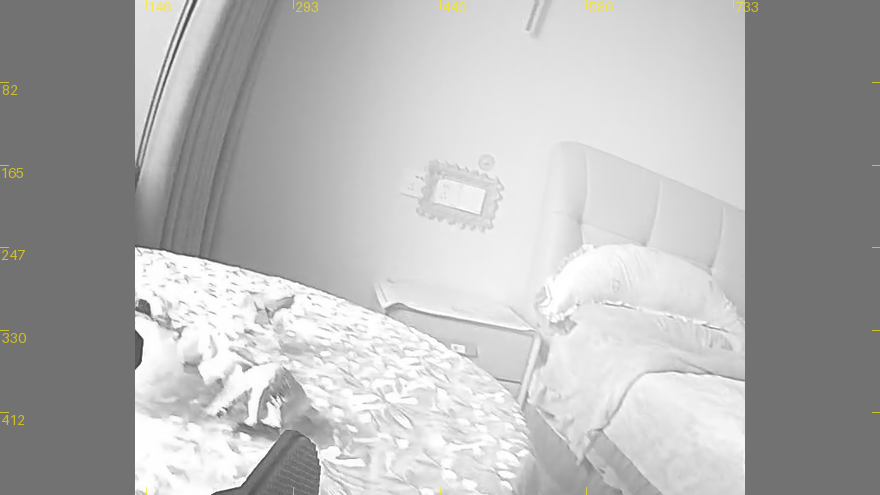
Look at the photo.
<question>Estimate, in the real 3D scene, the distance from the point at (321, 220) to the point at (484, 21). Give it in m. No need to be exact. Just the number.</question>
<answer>0.9</answer>
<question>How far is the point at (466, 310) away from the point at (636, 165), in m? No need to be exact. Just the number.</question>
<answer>0.9</answer>
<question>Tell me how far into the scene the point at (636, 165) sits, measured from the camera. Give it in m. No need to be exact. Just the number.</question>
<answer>1.9</answer>
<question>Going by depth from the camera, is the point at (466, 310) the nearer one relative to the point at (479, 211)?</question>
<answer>Yes.</answer>
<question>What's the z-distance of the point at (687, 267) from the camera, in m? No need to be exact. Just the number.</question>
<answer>1.7</answer>
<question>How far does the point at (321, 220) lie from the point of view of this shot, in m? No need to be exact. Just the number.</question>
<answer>1.7</answer>
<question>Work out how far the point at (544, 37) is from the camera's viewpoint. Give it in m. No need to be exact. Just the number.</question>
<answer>1.8</answer>
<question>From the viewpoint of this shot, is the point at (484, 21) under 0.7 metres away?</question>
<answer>No.</answer>
